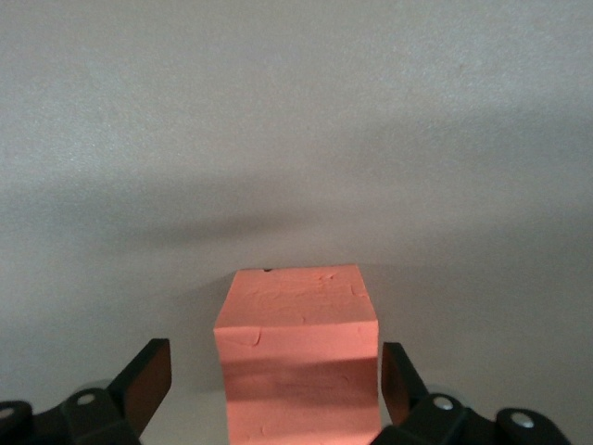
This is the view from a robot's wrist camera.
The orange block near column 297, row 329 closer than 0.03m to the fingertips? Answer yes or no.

no

